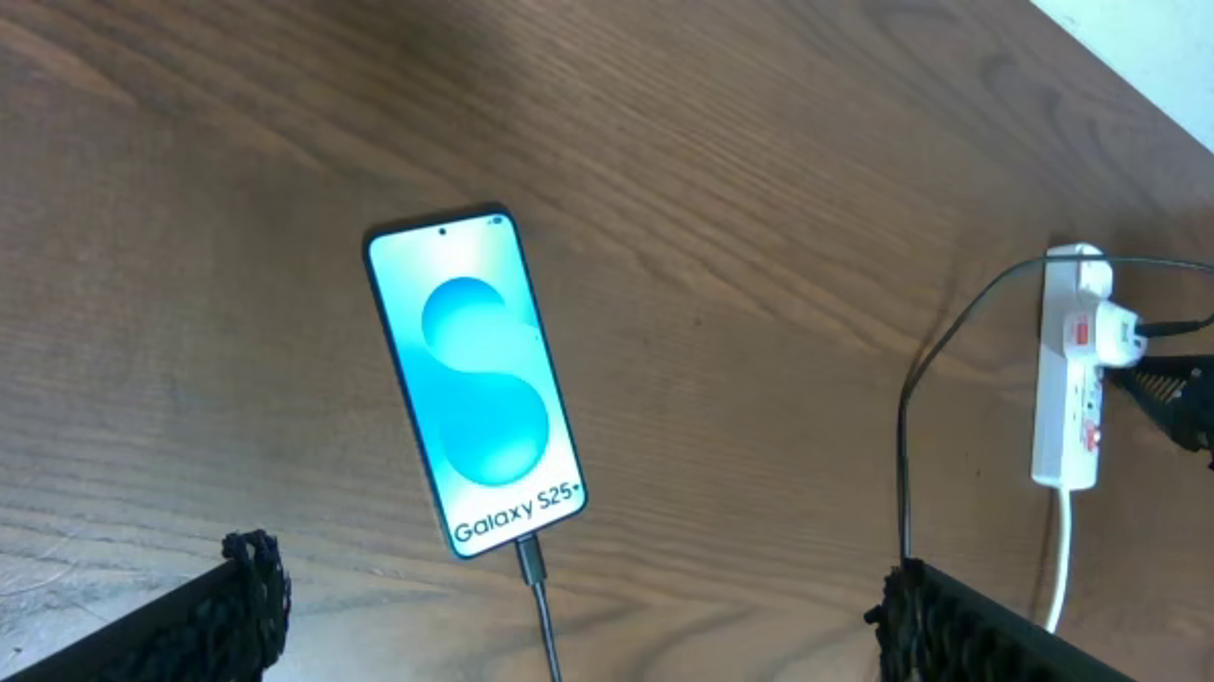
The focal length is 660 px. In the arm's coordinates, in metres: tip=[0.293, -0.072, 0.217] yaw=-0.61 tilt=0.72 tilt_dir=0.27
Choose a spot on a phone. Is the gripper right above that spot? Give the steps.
Phone: at (445, 257)
Spot straight below the gripper: (331, 475)
Offset right in the image ≈ 0.044 m
Offset up in the image ≈ 0.100 m
Image right, in the arm's axes = (cos(yaw), sin(yaw)) = (cos(-0.61), sin(-0.61)) = (0.820, -0.573)
Image up, in the arm's axes = (-sin(yaw), cos(yaw)) = (0.573, 0.820)
Move = offset right * image right + offset up * image up = 0.044 * (0.820, -0.573) + 0.100 * (0.573, 0.820) = (0.093, 0.057) m
New position = tip + move = (0.293, -0.072) + (0.093, 0.057) = (0.386, -0.015) m
Distance to move = sqrt(0.093^2 + 0.057^2) = 0.109 m
Lined up (within 0.02 m)? 0.109 >= 0.02, so no
